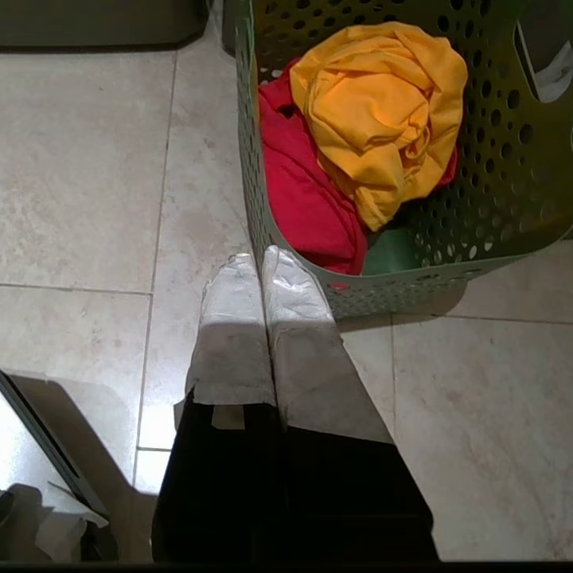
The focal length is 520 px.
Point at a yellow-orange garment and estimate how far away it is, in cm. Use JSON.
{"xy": [379, 78], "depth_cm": 56.0}
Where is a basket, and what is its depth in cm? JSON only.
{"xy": [503, 212], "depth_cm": 53.7}
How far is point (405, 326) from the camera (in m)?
0.719
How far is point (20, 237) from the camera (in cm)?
73.5
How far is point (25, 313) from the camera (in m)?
0.702
